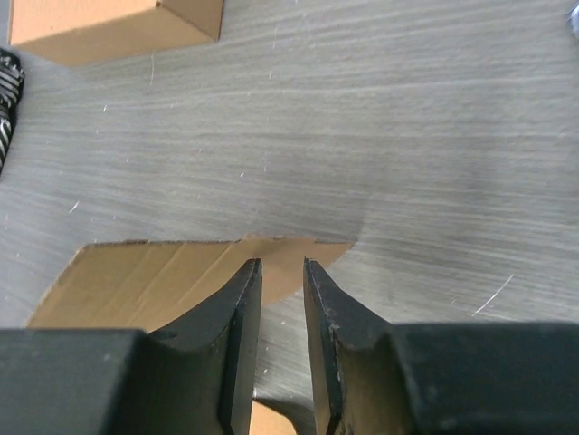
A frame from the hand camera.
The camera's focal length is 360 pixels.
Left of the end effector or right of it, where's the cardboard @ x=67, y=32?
Left
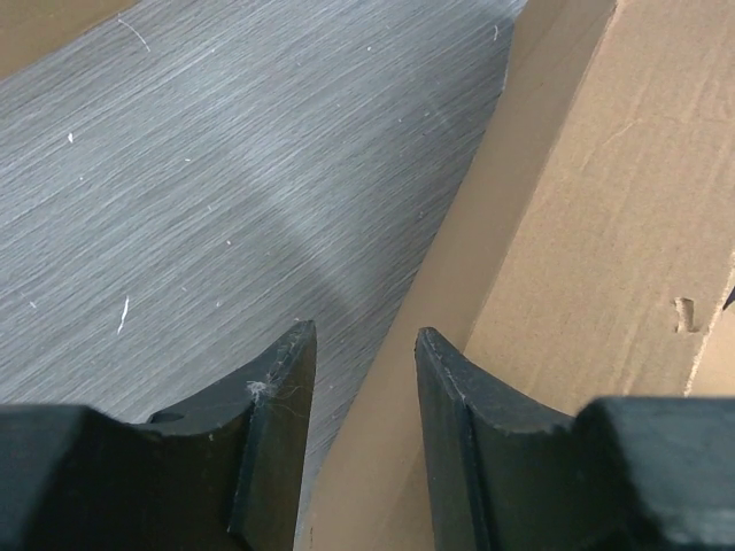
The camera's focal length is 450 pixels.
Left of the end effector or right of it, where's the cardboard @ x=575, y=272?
Right
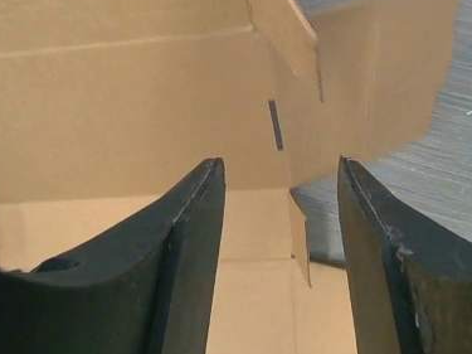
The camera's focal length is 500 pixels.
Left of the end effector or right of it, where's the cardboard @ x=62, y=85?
Left
